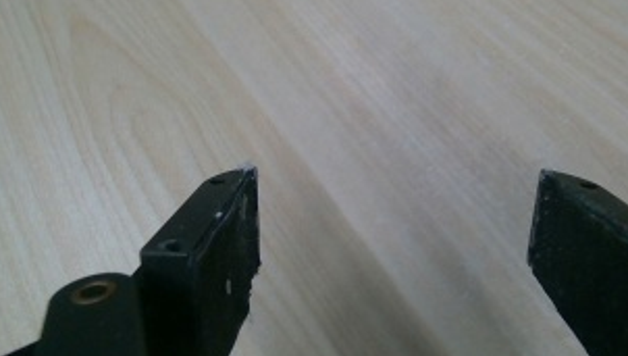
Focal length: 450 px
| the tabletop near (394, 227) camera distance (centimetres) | 14 |
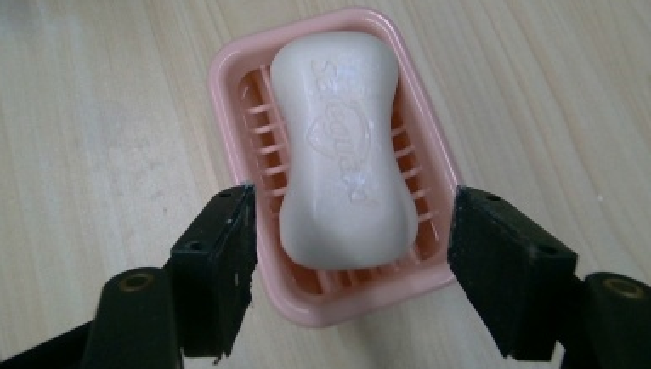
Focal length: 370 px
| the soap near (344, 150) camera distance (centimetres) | 13 |
